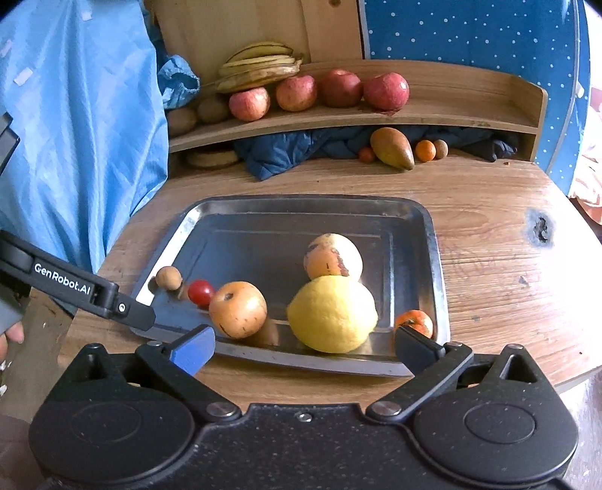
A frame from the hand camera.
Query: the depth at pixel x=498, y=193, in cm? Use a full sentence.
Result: The depth of pixel x=498, y=193 is 31.5 cm.
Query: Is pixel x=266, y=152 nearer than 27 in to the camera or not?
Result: Yes.
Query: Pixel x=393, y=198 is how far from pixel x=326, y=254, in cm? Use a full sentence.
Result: The distance separating pixel x=326, y=254 and pixel x=393, y=198 is roughly 13.7 cm.
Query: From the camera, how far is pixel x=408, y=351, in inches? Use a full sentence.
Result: Pixel x=408, y=351 lies at roughly 4.2 in from the camera.
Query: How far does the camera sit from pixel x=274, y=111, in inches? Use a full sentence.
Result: Looking through the camera, pixel x=274, y=111 is about 16.7 in away.
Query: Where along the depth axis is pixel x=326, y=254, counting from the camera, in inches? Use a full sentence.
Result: In this image, the depth of pixel x=326, y=254 is roughly 9.1 in.
